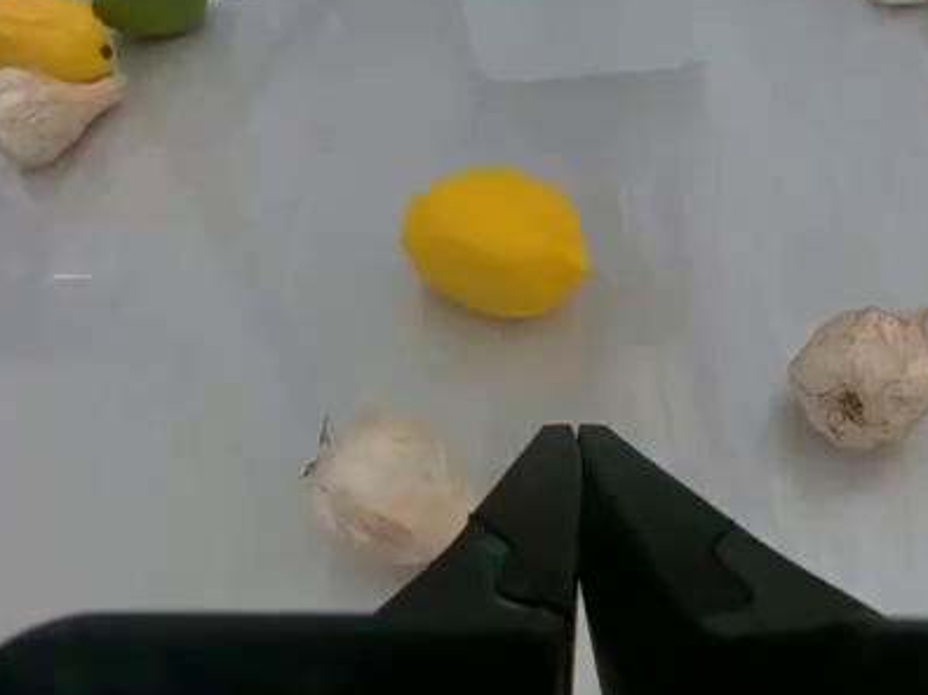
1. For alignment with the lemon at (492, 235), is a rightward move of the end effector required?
no
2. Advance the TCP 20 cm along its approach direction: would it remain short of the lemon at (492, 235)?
no
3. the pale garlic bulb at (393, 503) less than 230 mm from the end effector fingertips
yes
